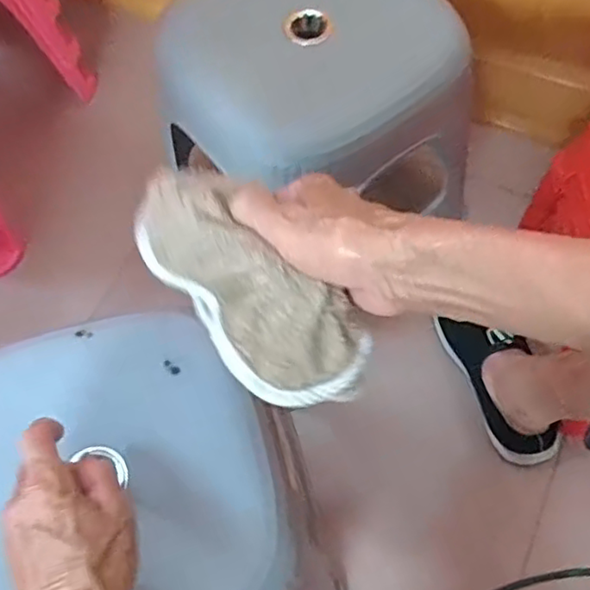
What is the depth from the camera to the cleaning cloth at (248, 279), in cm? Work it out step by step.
Edge pixels: (145, 190), (353, 394)
Real size across the line of sight ≈ 16.6 cm
Size in the image = √((353 - 145)² + (394 - 190)²) = 291 px
Focal length ≈ 630 px
Depth = focal length × real size / size in the image = 630 × 16.6 / 291 = 35.9 cm
